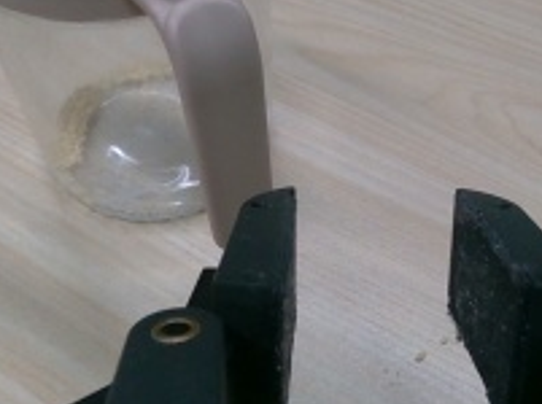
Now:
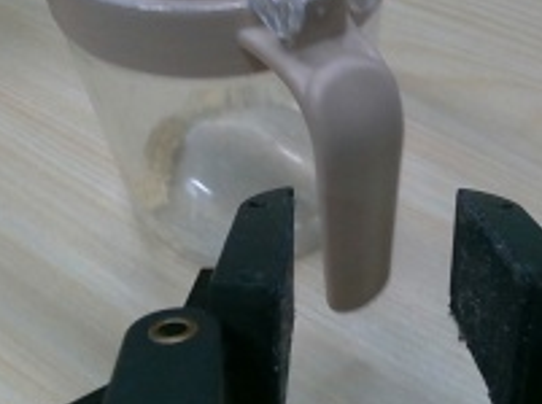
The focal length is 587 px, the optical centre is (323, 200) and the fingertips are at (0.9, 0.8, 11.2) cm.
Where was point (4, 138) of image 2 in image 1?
out of view
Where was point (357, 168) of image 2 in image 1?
[218, 96]
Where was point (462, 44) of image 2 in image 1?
[377, 25]
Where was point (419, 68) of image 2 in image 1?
[334, 46]
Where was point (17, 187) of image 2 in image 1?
out of view
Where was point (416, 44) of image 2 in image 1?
[334, 24]
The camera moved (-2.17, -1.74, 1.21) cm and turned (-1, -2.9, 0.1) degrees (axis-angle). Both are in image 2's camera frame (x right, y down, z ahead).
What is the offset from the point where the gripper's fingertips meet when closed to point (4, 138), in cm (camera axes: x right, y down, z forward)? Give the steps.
Match in image 1: out of view, so can't triangulate
Depth ≈ 21.3 cm
Right of the camera = (x - centre x) · depth / focal length = (4 - 323) · 21.3 / 587 = -11.6 cm
Down from the camera = (y - centre y) · depth / focal length = (138 - 200) · 21.3 / 587 = -2.2 cm
From the fingertips = (right, down, depth) - fingertips = (-11.6, -2.2, 21.3) - (0.9, 0.8, 11.2) = (-12.5, -3.0, 10.1) cm
Would the fingertips close on that exact spot? no
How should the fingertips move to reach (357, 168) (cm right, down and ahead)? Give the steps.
Match in image 1: (218, 96)
Lens distortion: small
With the camera's turn undone = (218, 96) rotated by (1, 2.9, -0.1) degrees = (248, 86)
Parallax in x = 248 - 357 = -109 px
Pixels from centre = 248 - 323 = -75 px
Depth = (focal length · move right - pixels from centre · move ahead) / parallax = (587 · (-2.17) - (-75) · 1.21) / (-109) = (-1273.79 - (-90.75)) / (-109) = -1183.04 / (-109) = 10.9 cm
Right of the camera = (x - centre x) · depth / focal length = (357 - 323) · 10.9 / 587 = 0.6 cm
Down from the camera = (y - centre y) · depth / focal length = (168 - 200) · 10.9 / 587 = -0.6 cm
From the fingertips = (right, down, depth) - fingertips = (0.6, -0.6, 10.9) - (0.9, 0.8, 11.2) = (-0.3, -1.4, -0.3) cm
Would the fingertips close on that exact spot? maybe
